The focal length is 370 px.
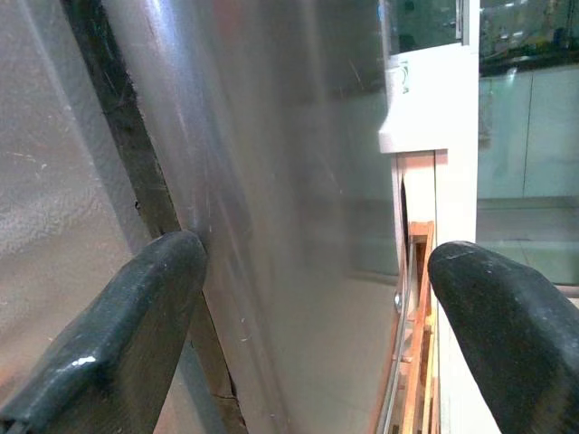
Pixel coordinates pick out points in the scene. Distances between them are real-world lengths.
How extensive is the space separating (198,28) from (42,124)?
0.05 metres

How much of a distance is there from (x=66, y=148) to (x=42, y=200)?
0.053ft

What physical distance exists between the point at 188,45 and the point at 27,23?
35 mm

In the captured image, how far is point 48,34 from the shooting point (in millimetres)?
83

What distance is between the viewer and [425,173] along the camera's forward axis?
22.46 inches

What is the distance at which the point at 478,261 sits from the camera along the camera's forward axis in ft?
0.27

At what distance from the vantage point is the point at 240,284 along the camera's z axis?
0.384 feet

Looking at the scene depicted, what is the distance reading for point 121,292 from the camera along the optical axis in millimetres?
67

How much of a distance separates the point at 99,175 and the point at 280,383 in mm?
101

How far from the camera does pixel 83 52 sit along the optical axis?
0.09 meters

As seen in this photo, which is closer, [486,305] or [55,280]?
[486,305]

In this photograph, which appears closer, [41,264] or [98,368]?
[98,368]

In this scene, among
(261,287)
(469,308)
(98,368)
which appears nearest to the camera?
(98,368)

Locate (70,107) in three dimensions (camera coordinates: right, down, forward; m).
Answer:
(-0.054, -0.027, 0.089)

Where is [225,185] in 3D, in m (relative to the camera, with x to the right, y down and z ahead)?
(-0.020, -0.009, 0.108)

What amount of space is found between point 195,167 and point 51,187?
0.123ft

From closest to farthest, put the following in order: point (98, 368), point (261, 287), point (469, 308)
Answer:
point (98, 368)
point (469, 308)
point (261, 287)

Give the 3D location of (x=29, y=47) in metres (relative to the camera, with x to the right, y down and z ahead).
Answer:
(-0.061, -0.039, 0.084)

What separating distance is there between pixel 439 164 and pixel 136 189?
0.53 metres

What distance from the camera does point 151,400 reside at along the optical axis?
70 millimetres

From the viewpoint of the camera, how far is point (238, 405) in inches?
5.27

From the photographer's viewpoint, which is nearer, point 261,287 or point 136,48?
point 136,48

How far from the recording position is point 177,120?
0.312 feet
